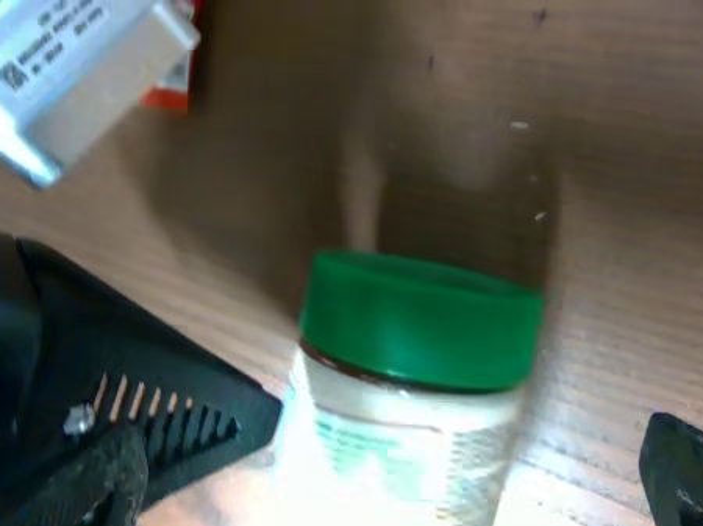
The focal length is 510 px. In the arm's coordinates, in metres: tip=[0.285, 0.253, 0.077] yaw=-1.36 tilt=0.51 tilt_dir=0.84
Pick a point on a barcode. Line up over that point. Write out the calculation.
Barcode: pixel (10, 75)
Spot straight below the gripper: (418, 424)
Gap right in the picture: about -0.049 m
Gap up in the picture: about 0.066 m
Picture right, in the arm's axes = (cos(yaw), sin(yaw)) = (cos(-1.36), sin(-1.36)) = (0.209, -0.978)
Picture up, in the arm's axes = (-sin(yaw), cos(yaw)) = (0.978, 0.209)
Move = gap right * picture right + gap up * picture up = -0.049 * (0.209, -0.978) + 0.066 * (0.978, 0.209) = (0.054, 0.062) m
New position = tip + move = (0.285, 0.253) + (0.054, 0.062) = (0.339, 0.315) m
Length of the move = sqrt(0.054^2 + 0.062^2) = 0.082 m
Lined up to begin with (within 0.02 m)? 0.082 >= 0.02, so no
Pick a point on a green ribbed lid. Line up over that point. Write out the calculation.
Green ribbed lid: pixel (427, 322)
Spot straight below the gripper: (418, 424)
Gap right in the picture: about 0.003 m
Gap up in the picture: about 0.024 m
Picture right, in the arm's axes = (cos(yaw), sin(yaw)) = (cos(-1.36), sin(-1.36)) = (0.209, -0.978)
Picture up, in the arm's axes = (-sin(yaw), cos(yaw)) = (0.978, 0.209)
Move = gap right * picture right + gap up * picture up = 0.003 * (0.209, -0.978) + 0.024 * (0.978, 0.209) = (0.024, 0.002) m
New position = tip + move = (0.285, 0.253) + (0.024, 0.002) = (0.309, 0.255) m
Length of the move = sqrt(0.024^2 + 0.002^2) = 0.024 m
Lined up to begin with (within 0.02 m)? 0.024 >= 0.02, so no
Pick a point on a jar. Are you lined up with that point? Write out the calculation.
Jar: pixel (413, 359)
Spot straight below the gripper: (418, 424)
Gap right in the picture: about -0.001 m
Gap up in the picture: about 0.016 m
Picture right, in the arm's axes = (cos(yaw), sin(yaw)) = (cos(-1.36), sin(-1.36)) = (0.209, -0.978)
Picture up, in the arm's axes = (-sin(yaw), cos(yaw)) = (0.978, 0.209)
Move = gap right * picture right + gap up * picture up = -0.001 * (0.209, -0.978) + 0.016 * (0.978, 0.209) = (0.015, 0.004) m
New position = tip + move = (0.285, 0.253) + (0.015, 0.004) = (0.300, 0.257) m
Length of the move = sqrt(0.015^2 + 0.004^2) = 0.016 m
Lined up (within 0.02 m)? 0.016 < 0.02, so yes
